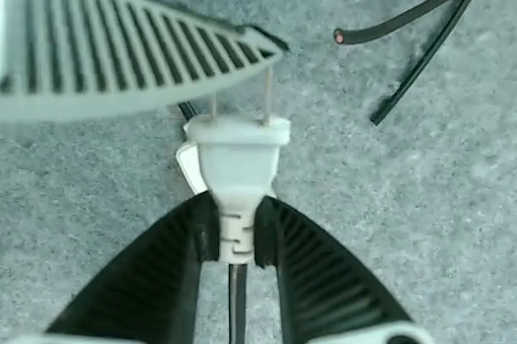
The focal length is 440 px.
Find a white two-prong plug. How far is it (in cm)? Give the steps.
Location: (237, 146)
Endpoints: (238, 116), (238, 263)
Span in the image = 263 - 116 = 147 px
True span ~ 4.0 cm
Distance = focal length * true span / span in the image = 440 * 4.0 / 147 = 12.0 cm
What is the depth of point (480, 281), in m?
0.245
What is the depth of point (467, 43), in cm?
22.5
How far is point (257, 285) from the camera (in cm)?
23.0
